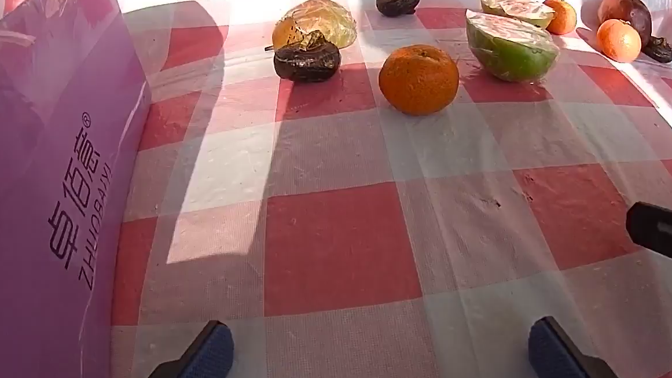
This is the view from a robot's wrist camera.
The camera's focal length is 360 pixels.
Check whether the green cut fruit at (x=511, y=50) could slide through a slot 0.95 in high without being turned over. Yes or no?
No
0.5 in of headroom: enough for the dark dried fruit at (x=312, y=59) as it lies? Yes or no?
No
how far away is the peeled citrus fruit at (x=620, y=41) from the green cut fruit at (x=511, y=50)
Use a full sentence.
Measured point to point, the green cut fruit at (x=511, y=50) and the peeled citrus fruit at (x=620, y=41) are 6.1 in apart.
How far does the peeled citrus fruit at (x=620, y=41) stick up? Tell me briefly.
The peeled citrus fruit at (x=620, y=41) stands 1.3 in high.
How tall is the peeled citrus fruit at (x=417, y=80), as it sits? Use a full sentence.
In this pose, the height of the peeled citrus fruit at (x=417, y=80) is 1.3 in.
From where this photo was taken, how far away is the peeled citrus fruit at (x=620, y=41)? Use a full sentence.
The peeled citrus fruit at (x=620, y=41) has a depth from the camera of 9.1 in.
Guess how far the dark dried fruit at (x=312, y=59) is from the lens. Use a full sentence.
The distance from the camera to the dark dried fruit at (x=312, y=59) is 7.6 in.
